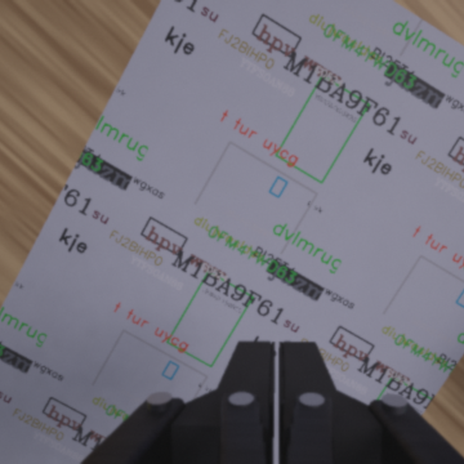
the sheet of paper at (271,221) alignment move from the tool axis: 0.3 cm left / 3.3 cm up
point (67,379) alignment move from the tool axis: 10.6 cm left / 4.7 cm down
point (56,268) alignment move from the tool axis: 10.8 cm left / 1.0 cm up
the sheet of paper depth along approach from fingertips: 8.8 cm
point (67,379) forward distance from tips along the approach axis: 8.9 cm
